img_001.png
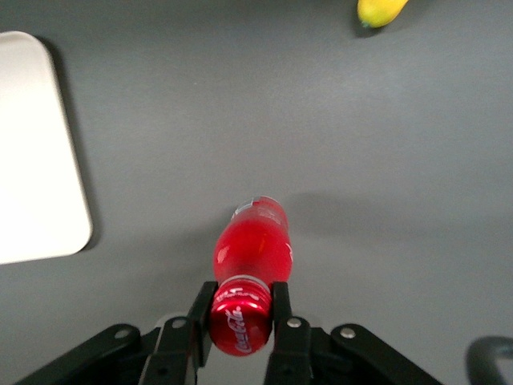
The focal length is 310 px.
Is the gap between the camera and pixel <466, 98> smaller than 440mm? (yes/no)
Yes.

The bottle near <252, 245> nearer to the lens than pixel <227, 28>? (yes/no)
Yes.

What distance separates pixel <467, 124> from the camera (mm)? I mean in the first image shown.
350mm.

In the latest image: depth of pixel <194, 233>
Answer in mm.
381mm.

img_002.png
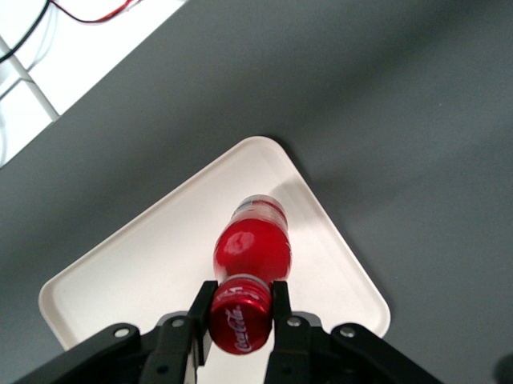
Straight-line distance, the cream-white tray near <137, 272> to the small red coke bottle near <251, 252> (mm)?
271mm.

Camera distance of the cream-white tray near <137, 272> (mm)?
373mm.

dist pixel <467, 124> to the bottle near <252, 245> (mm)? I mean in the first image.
323mm.

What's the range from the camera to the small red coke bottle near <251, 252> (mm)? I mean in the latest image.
155mm.

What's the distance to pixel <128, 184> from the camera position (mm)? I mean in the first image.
375mm.

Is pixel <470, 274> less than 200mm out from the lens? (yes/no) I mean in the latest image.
No.

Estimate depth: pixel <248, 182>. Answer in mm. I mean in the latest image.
343mm.

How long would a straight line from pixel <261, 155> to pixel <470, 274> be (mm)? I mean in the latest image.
253mm.

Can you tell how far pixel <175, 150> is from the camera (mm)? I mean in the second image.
355mm.

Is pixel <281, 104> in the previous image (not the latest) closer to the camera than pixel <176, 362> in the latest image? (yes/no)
No.

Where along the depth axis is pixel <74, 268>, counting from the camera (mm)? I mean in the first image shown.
395mm.

